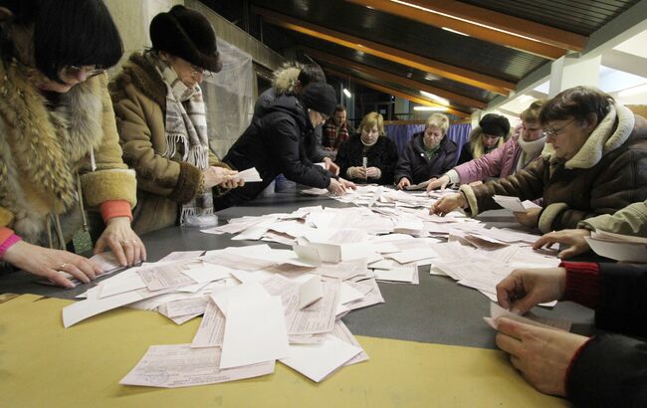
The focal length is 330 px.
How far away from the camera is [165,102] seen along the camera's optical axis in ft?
4.21

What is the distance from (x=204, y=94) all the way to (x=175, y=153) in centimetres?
257

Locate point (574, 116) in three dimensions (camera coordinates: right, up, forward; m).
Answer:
(0.93, 0.32, 1.22)

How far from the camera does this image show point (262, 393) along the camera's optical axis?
0.45m

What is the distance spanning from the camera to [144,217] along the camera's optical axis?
131 centimetres

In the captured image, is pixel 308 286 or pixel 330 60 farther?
pixel 330 60

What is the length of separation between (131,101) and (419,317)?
1208 millimetres

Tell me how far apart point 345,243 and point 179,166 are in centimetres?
70

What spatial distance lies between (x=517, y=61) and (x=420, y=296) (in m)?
4.27

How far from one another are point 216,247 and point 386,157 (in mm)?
2525

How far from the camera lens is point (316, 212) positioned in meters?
1.62

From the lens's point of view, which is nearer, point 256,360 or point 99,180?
point 256,360

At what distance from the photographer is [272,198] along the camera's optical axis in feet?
7.29

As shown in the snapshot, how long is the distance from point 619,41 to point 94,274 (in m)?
3.52

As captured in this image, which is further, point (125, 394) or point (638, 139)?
point (638, 139)

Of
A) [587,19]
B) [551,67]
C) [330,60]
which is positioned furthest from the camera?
[330,60]

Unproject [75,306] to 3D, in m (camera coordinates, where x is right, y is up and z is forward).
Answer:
(-0.51, -0.21, 0.68)

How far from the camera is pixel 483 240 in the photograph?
115cm

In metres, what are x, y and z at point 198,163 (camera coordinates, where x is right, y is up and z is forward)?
(-0.54, 0.18, 1.44)

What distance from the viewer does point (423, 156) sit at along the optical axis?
325 centimetres

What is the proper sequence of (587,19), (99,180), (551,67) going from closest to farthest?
(99,180)
(587,19)
(551,67)

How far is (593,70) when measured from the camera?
3033 mm

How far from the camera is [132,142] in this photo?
119cm
